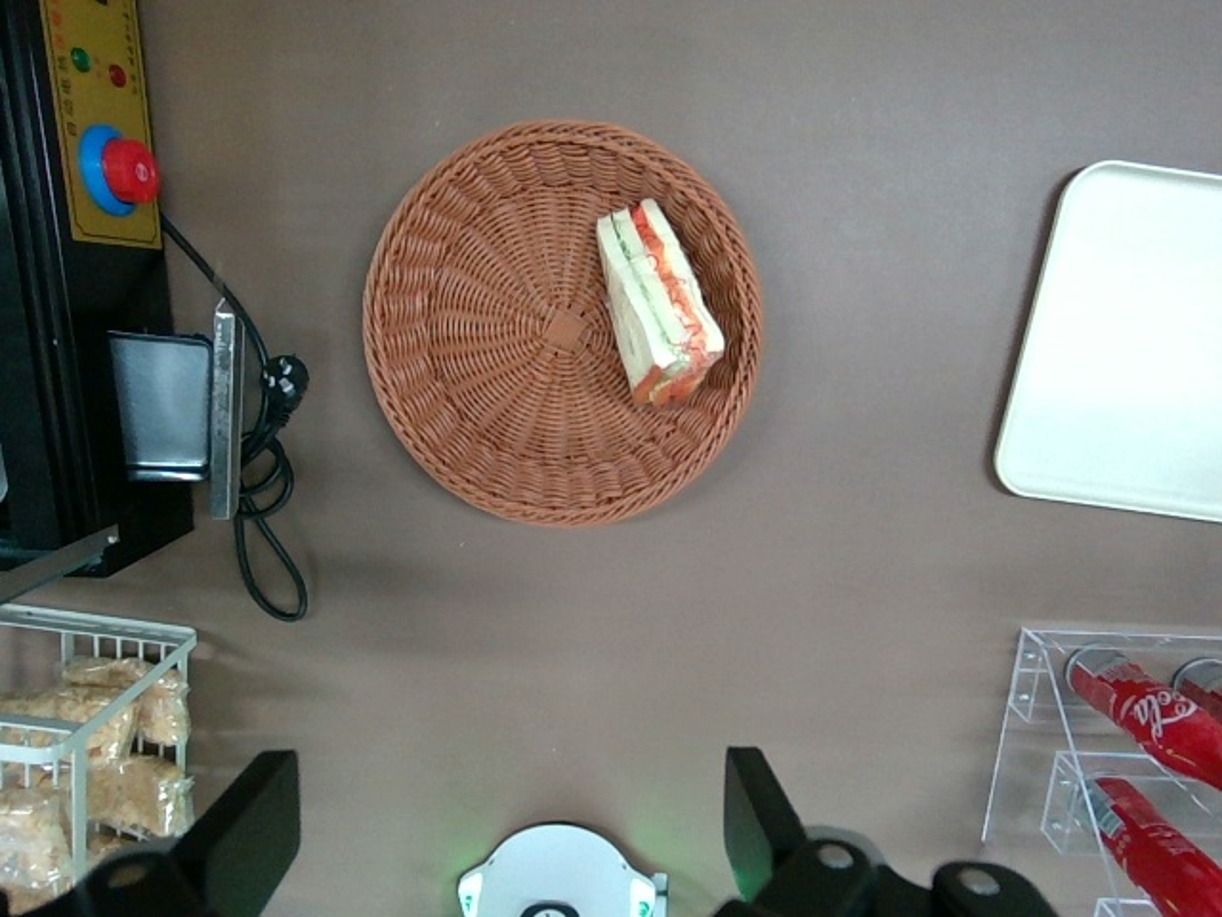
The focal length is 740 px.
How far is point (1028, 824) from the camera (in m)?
0.696
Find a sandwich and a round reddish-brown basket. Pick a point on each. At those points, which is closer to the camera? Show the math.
Sandwich: pixel (659, 302), depth ≈ 49.1 cm
Round reddish-brown basket: pixel (485, 333), depth ≈ 57.6 cm
Compare the depths: 49.1 < 57.6
Closer: sandwich
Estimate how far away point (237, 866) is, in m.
0.115
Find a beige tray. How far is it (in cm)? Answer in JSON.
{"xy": [1127, 344], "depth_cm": 59.0}
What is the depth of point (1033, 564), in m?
0.636
